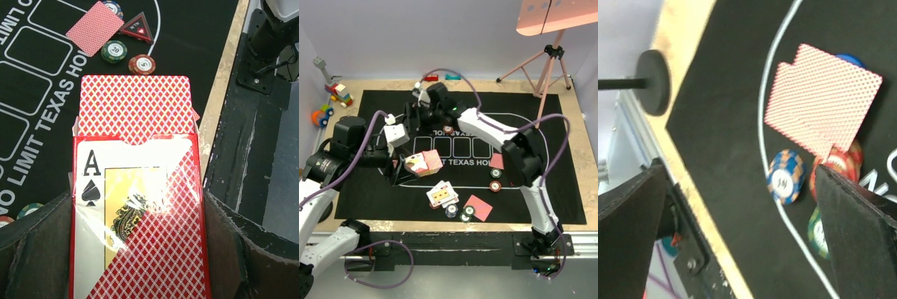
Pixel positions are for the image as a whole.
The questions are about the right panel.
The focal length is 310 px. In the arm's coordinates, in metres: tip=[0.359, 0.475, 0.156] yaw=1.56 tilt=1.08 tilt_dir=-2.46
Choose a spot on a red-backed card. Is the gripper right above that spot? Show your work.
Red-backed card: at (823, 98)
Where the gripper would land: (874, 160)
Error right in the picture ≈ -0.041 m
Error up in the picture ≈ 0.049 m
Picture right, in the arm's axes = (cos(yaw), sin(yaw)) = (cos(1.56), sin(1.56)) = (0.011, 1.000)
Picture up, in the arm's axes = (-sin(yaw), cos(yaw)) = (-1.000, 0.011)
Move = error right × picture right + error up × picture up = -0.041 × (0.011, 1.000) + 0.049 × (-1.000, 0.011) = (-0.049, -0.040) m
Target = tip + move = (0.359, 0.475) + (-0.049, -0.040) = (0.310, 0.435) m
Distance to move = √((-0.049)² + (-0.040)²) = 0.063 m
Lined up (within 0.02 m)? 0.063 ≥ 0.02, so no
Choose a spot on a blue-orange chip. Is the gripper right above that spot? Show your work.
Blue-orange chip: at (785, 176)
Where the gripper would land: (874, 160)
Error right in the picture ≈ -0.084 m
Error up in the picture ≈ -0.025 m
Picture right, in the arm's axes = (cos(yaw), sin(yaw)) = (cos(1.56), sin(1.56)) = (0.011, 1.000)
Picture up, in the arm's axes = (-sin(yaw), cos(yaw)) = (-1.000, 0.011)
Move = error right × picture right + error up × picture up = -0.084 × (0.011, 1.000) + (-0.025) × (-1.000, 0.011) = (0.024, -0.084) m
Target = tip + move = (0.359, 0.475) + (0.024, -0.084) = (0.383, 0.391) m
Distance to move = √(0.024² + (-0.084)²) = 0.087 m
Lined up (within 0.02 m)? 0.087 ≥ 0.02, so no
